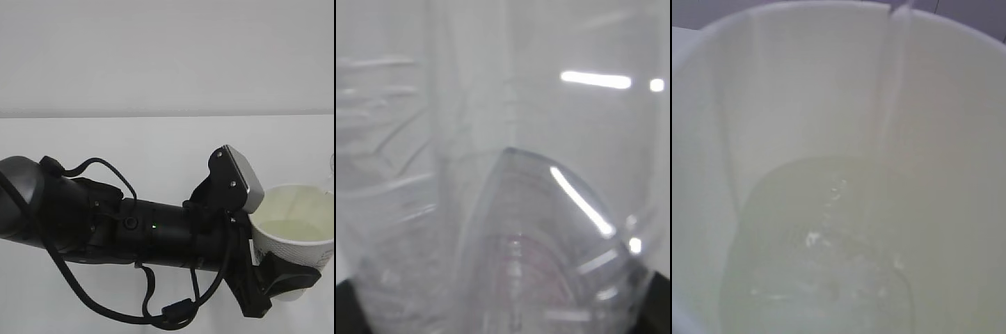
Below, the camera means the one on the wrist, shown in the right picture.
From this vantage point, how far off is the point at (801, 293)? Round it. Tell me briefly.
Looks like 22 centimetres.
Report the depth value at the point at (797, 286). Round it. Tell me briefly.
23 centimetres, roughly.
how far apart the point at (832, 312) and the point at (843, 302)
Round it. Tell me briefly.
Somewhere around 1 centimetre.
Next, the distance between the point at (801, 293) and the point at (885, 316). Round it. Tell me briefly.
Approximately 6 centimetres.
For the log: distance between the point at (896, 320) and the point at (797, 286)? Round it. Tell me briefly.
It's about 7 centimetres.
